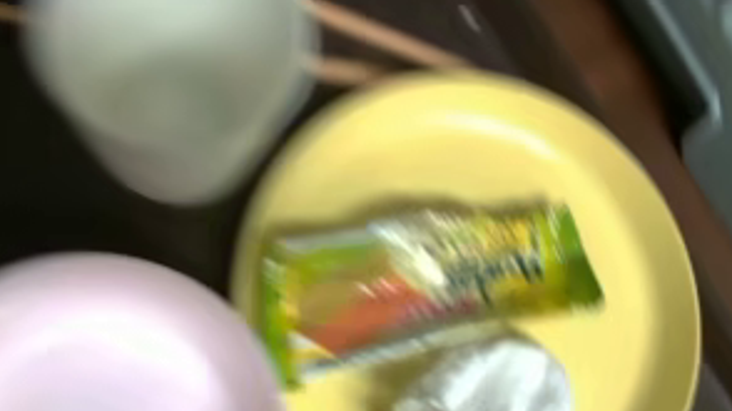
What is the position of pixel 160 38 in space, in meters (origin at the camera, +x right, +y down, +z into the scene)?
(-0.064, -0.051, 0.258)

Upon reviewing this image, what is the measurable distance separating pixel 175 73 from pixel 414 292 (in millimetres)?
122

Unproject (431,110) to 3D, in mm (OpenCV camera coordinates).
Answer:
(26, -37, 330)

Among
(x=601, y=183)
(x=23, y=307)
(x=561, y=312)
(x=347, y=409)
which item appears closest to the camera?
(x=23, y=307)

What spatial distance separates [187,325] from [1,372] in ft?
0.202

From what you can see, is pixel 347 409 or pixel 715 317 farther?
pixel 715 317

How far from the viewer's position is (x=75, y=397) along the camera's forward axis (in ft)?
0.886

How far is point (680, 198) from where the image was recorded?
36.2cm

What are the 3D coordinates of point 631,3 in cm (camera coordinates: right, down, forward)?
(11.5, -8.6, 36.0)

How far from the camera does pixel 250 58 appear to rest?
24.9 cm

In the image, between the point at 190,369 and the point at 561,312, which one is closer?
the point at 190,369

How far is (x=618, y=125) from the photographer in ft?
1.200

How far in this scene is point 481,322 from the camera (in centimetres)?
31.4

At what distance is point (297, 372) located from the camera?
28.4 cm

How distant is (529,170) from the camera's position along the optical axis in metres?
0.340

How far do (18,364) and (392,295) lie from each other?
0.437 feet

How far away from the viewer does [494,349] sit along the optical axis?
30.4 cm

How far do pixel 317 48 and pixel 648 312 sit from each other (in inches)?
6.83

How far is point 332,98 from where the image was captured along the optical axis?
0.334 metres

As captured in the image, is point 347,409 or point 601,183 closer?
point 347,409

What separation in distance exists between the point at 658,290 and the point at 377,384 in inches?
4.92

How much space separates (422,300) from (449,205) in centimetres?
4.2

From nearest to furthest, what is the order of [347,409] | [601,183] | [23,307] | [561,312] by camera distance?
[23,307], [347,409], [561,312], [601,183]
